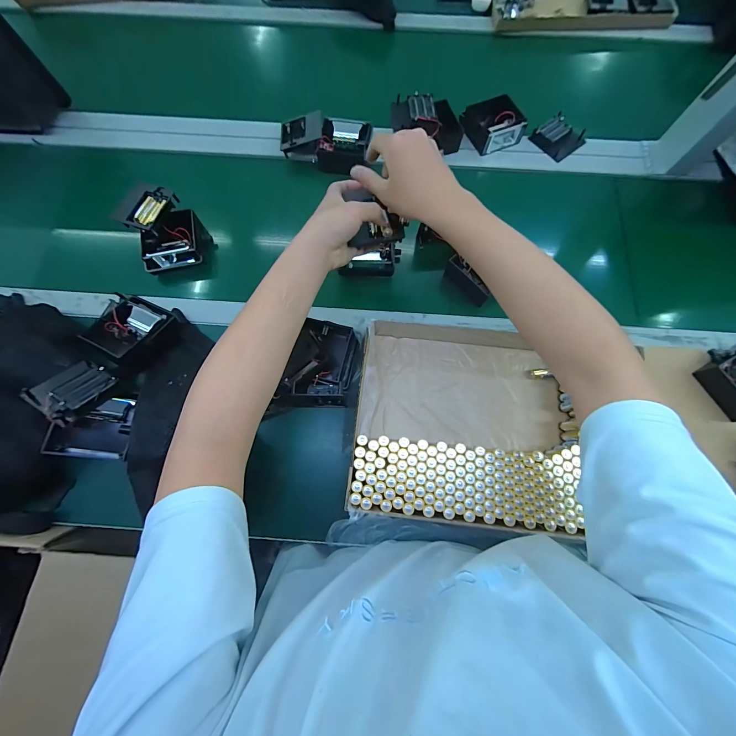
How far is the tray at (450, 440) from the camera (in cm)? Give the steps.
Endpoints: (354, 430), (577, 432)
Actual size ≈ 30.7 cm
Apparent size = √((577 − 354)² + (432 − 430)²) = 223 px
Focal length ≈ 320 px
Depth = focal length × actual size ÷ apparent size = 320 × 30.7 ÷ 223 = 44.1 cm
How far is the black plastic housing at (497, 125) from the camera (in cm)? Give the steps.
Endpoints: (465, 134), (524, 115)
Actual size ≈ 11.5 cm
Apparent size = √((524 − 465)² + (134 − 115)²) = 62 px
Depth = focal length × actual size ÷ apparent size = 320 × 11.5 ÷ 62 = 59.4 cm
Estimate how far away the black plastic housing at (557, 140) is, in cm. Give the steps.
Endpoints: (542, 123), (575, 151)
Actual size ≈ 8.0 cm
Apparent size = √((575 − 542)² + (151 − 123)²) = 43 px
Depth = focal length × actual size ÷ apparent size = 320 × 8.0 ÷ 43 = 59.5 cm
